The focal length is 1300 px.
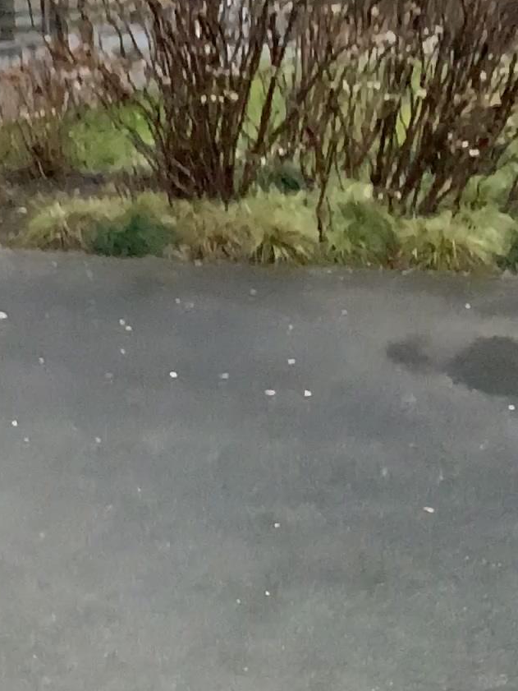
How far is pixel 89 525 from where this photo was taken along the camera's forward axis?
375 cm

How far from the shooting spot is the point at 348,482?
4.16m

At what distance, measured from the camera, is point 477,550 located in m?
3.71

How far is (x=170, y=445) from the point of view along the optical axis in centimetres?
438

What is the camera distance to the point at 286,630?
3.21 metres

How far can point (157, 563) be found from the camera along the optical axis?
11.6 feet
